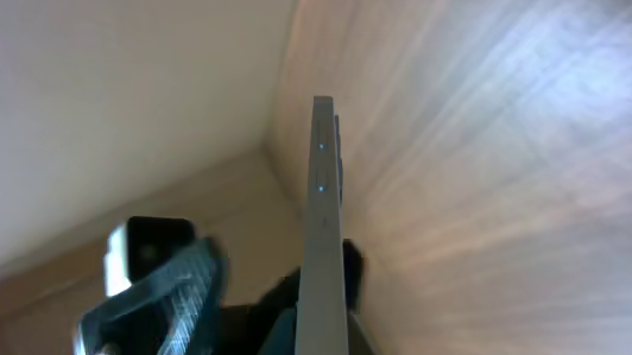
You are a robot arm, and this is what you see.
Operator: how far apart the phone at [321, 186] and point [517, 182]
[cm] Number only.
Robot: 28.2
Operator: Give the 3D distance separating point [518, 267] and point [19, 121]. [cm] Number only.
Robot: 56.6
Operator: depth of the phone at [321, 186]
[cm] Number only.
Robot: 10.8
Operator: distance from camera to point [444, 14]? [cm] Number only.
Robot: 32.6
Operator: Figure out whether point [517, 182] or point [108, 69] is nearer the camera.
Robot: point [517, 182]
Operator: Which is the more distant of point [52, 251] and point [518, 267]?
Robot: point [52, 251]
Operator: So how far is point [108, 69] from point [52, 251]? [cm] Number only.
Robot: 52.3
